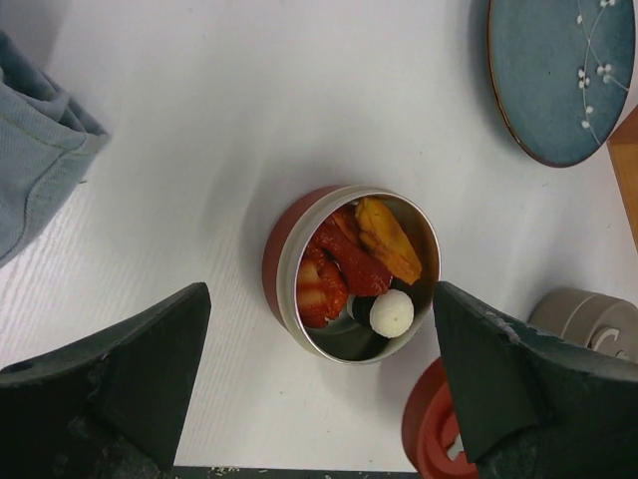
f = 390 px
To bring the tool in line with the blue-grey cloth located at <40, 150>, nudge it left.
Aligning the TCP with the teal plate located at <563, 75> requires a shift to the right.
Along where the gripper points, the separation between its tips and the teal plate located at <563, 75> is twenty-seven centimetres.
